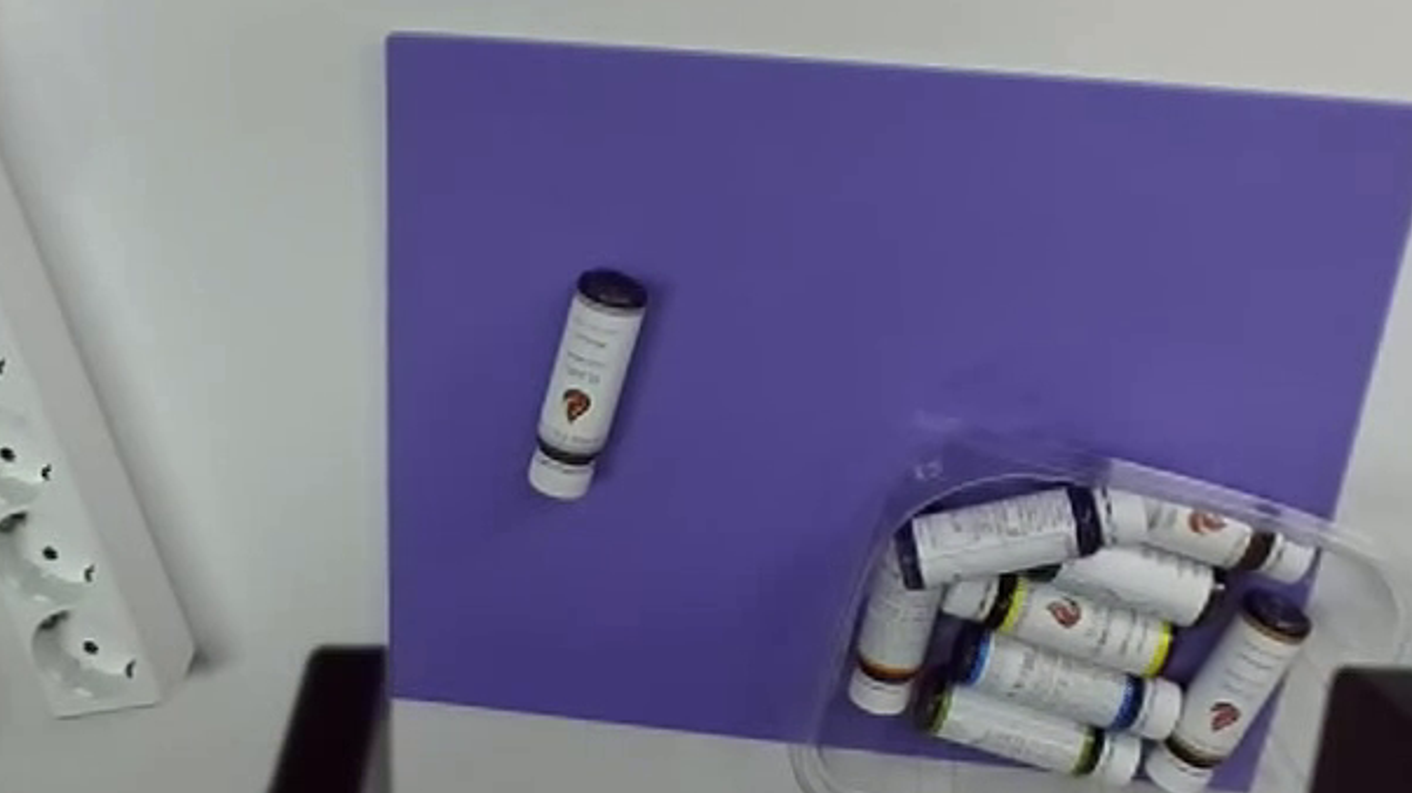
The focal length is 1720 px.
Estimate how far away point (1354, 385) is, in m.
0.564
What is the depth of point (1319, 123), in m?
0.528
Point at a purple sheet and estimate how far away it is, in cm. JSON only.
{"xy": [721, 209], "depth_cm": 56.4}
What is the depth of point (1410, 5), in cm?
50.9
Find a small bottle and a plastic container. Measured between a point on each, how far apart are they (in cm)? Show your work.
Small bottle: at (589, 390), depth ≈ 57.8 cm
Plastic container: at (1396, 594), depth ≈ 59.7 cm
Gap in the image plane ≈ 28.8 cm
Depth gap = 59.7 - 57.8 = 1.9 cm
Total distance = √(gap in the image plane² + depth gap²) = √(28.8² + 1.9²) = 28.9 cm
